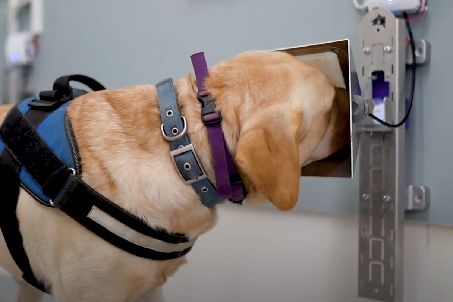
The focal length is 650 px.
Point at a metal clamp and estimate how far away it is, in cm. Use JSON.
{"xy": [195, 156], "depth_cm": 83.8}
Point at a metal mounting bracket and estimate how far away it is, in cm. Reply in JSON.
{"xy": [386, 159], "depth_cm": 105.9}
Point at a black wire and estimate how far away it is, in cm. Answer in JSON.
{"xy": [413, 80], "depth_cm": 104.7}
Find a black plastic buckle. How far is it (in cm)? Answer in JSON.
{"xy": [52, 98], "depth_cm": 94.9}
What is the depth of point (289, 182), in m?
0.821
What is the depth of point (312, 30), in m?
1.161
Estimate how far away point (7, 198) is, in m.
0.887
